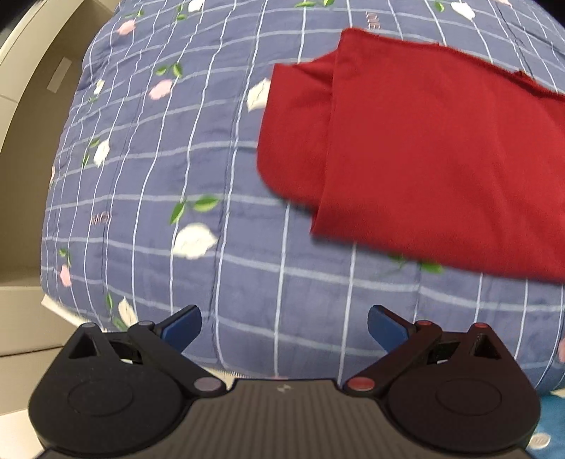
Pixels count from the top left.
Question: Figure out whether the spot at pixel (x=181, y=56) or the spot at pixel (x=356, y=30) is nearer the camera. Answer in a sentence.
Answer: Out of the spot at pixel (x=356, y=30) and the spot at pixel (x=181, y=56), closest to the camera is the spot at pixel (x=356, y=30).

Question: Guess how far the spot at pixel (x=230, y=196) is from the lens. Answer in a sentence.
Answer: In this image, the depth of the spot at pixel (x=230, y=196) is roughly 28.2 centimetres.

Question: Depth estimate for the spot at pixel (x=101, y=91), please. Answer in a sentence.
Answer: The spot at pixel (x=101, y=91) has a depth from the camera of 39.3 centimetres.

